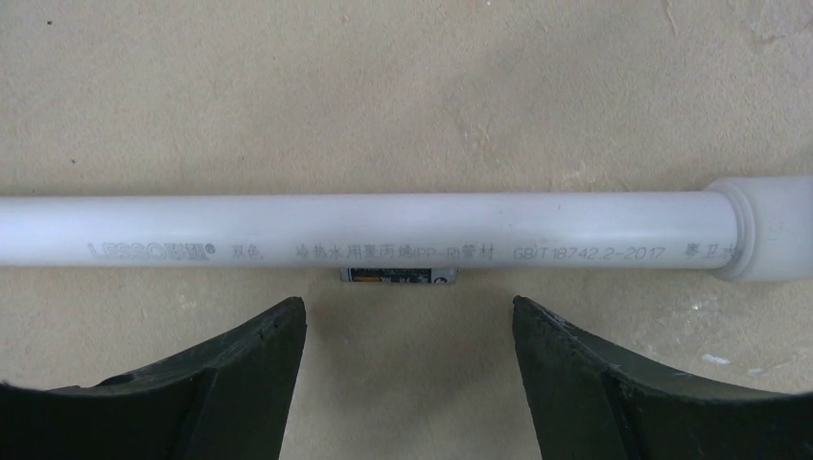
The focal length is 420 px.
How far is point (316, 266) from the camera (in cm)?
13.7
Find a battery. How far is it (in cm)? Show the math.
Position in the image: (410, 273)
Edge pixels: (340, 275), (456, 275)
Span in the image = 456 - 340 = 116 px
Actual span ≈ 4.2 cm
Distance from the camera = focal length * actual span / span in the image = 420 * 4.2 / 116 = 15.2 cm
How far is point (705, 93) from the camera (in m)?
0.15
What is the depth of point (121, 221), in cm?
13.6
